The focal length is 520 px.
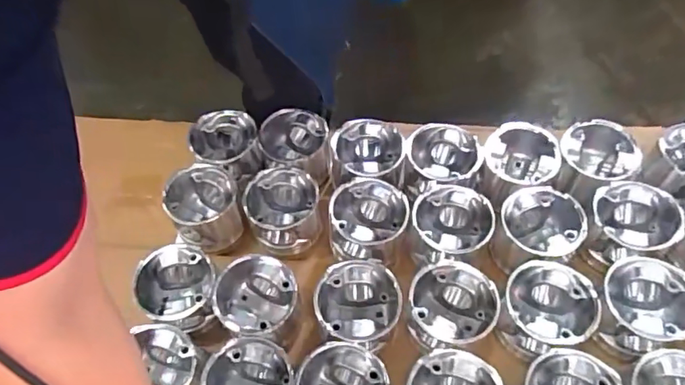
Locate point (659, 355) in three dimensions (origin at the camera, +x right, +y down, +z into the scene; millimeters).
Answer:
(315, 163, 522)

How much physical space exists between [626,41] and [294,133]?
1.081 m

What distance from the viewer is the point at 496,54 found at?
144.6 cm

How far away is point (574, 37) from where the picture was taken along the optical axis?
142.0 cm

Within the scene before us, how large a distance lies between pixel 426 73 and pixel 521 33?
28.5 centimetres

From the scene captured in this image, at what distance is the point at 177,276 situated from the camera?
0.621 m

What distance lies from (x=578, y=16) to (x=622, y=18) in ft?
0.361

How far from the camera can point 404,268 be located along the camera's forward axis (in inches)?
25.99

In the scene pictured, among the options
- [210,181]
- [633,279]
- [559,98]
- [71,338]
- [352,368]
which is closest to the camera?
[71,338]

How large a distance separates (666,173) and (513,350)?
11.84 inches

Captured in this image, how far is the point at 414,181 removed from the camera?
677 millimetres

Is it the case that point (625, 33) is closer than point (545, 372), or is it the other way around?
point (545, 372)

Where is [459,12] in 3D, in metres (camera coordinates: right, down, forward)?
(0.341, -0.523, 1.530)

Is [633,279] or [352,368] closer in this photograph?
[352,368]

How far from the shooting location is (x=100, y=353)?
29.3 cm

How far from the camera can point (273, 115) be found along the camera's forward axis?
27.76 inches

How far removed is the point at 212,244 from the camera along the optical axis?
0.682 metres

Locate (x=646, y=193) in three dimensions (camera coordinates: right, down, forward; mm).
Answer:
(361, 2, 626)

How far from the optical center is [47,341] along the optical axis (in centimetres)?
26.1

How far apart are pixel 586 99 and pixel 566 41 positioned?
0.207 m

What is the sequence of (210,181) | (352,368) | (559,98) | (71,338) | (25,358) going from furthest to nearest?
(559,98), (210,181), (352,368), (71,338), (25,358)

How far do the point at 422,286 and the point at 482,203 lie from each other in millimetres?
127

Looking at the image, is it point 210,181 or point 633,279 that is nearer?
point 633,279
